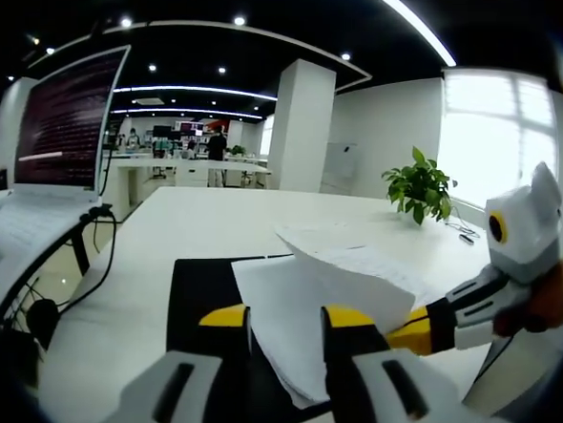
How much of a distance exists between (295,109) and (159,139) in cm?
416.1

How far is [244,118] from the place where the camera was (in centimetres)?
670.0

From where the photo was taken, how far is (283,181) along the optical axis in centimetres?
298.9

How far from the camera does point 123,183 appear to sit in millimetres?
1968

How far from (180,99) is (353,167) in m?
5.823

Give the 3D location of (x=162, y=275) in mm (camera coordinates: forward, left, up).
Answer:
(289, 205, -109)

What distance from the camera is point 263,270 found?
1.171 ft

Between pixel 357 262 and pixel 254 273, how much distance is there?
0.225 meters

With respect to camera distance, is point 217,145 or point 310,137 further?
point 217,145

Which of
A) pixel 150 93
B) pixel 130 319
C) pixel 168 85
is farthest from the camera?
pixel 150 93

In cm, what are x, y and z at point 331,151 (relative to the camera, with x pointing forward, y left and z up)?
(370.5, -97.0, 117.4)

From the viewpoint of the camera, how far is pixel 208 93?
5.120 metres

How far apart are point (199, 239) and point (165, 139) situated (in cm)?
565.4

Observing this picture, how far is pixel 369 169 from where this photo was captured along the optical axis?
3.084 m

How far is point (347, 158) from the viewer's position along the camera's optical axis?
332.7 centimetres

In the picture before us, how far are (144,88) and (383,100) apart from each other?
531.2 centimetres

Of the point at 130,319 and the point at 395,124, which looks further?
the point at 395,124

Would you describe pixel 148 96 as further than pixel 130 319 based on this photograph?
Yes

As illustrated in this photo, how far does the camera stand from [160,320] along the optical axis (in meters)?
0.199

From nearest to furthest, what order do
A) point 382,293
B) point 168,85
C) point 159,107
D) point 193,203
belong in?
point 382,293, point 193,203, point 168,85, point 159,107

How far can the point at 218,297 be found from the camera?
271mm

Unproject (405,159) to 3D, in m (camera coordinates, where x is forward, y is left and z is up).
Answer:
(2.444, -1.784, 0.756)

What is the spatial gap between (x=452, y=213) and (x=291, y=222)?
2.278 m
